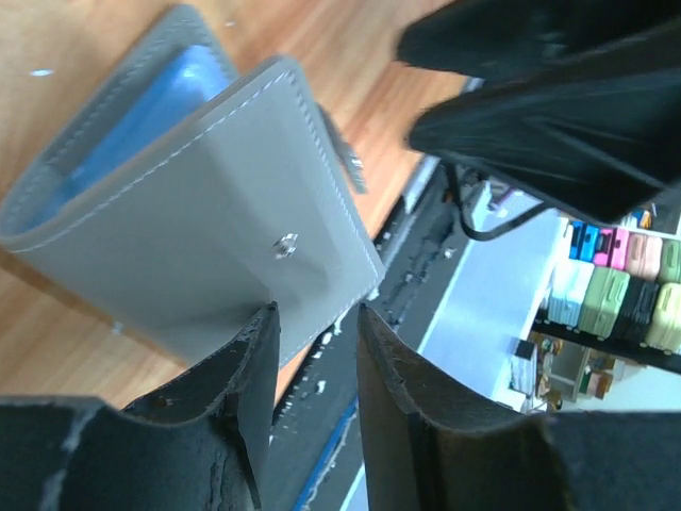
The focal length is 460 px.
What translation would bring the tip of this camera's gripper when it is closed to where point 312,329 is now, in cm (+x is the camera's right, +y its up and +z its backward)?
(-0.3, -0.7, -1.3)

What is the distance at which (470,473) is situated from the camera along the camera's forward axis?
4.5 centimetres

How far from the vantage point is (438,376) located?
90 millimetres

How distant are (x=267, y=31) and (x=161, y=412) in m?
0.134

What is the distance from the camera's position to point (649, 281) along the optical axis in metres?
3.664

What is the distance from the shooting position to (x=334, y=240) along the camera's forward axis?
0.142m

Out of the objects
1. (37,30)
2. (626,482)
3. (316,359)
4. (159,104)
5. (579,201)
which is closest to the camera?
(626,482)

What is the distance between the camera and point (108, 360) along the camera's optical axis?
0.133 metres

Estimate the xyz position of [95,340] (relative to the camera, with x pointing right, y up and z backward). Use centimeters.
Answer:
(-7.0, -2.4, -12.8)

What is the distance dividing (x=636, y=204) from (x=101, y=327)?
6.72 inches

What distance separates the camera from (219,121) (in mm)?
98

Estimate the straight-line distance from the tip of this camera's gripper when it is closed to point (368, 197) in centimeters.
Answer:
10.4

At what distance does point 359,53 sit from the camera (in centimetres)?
20.3

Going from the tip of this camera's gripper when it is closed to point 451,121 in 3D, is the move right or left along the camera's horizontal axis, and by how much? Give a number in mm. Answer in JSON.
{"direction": "right", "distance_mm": 41}

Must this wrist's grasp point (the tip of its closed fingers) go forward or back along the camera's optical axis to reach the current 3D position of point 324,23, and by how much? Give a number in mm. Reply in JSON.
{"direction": "forward", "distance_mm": 30}

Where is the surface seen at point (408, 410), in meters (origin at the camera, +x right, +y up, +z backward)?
(0.010, -0.023, -0.069)

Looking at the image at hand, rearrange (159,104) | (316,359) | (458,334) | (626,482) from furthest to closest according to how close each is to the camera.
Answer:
(458,334)
(316,359)
(159,104)
(626,482)

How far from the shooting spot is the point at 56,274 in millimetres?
101

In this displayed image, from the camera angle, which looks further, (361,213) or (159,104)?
(361,213)

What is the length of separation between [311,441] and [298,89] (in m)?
0.200

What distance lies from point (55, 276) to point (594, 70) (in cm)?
14.5

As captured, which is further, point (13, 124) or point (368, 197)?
point (368, 197)

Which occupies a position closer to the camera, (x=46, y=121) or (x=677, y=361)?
(x=46, y=121)

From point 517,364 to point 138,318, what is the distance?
71.9 centimetres

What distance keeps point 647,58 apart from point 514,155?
1.67 inches

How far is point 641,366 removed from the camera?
3830 millimetres

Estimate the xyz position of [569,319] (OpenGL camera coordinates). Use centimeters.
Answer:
(189.8, -53.5, -387.1)
